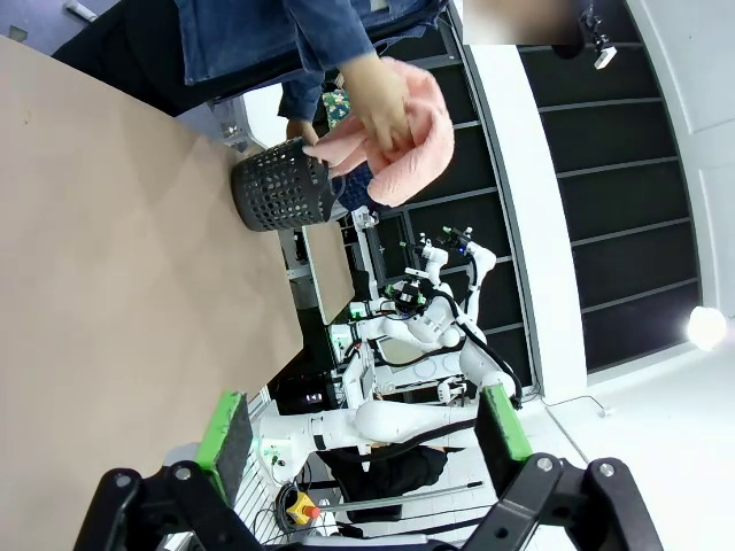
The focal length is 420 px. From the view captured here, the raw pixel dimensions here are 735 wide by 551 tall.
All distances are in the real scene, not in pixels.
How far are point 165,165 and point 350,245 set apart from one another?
3707mm

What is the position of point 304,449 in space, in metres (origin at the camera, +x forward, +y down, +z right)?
(1.083, 0.463, -0.170)

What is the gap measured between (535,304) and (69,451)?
4303 millimetres

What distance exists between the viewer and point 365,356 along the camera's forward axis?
278.2 centimetres

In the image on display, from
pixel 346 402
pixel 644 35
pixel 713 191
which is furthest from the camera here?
pixel 644 35

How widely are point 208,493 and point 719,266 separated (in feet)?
16.561

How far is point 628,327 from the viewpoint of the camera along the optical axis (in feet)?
13.194

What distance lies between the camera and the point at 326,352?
2.087 meters

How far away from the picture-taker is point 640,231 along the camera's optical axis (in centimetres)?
387.7

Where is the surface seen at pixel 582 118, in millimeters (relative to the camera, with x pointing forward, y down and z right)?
(3817, -1746, 2315)

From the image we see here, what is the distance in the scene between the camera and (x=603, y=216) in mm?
3923

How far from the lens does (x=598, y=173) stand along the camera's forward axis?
3.871 meters

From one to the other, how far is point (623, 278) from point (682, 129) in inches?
73.69

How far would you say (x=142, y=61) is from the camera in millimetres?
603

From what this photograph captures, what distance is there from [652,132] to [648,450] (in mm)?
3366

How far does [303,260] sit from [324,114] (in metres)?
1.339

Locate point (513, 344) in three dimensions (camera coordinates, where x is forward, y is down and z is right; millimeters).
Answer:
(4439, 705, 1649)

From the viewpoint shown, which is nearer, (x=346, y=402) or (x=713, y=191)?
(x=346, y=402)

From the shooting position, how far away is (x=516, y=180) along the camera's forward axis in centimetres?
399.2

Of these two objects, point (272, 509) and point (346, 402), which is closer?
point (272, 509)

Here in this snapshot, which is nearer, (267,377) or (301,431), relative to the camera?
(267,377)

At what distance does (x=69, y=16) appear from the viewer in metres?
1.339

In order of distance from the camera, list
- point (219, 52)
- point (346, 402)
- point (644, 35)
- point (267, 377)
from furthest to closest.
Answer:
point (644, 35) → point (346, 402) → point (267, 377) → point (219, 52)
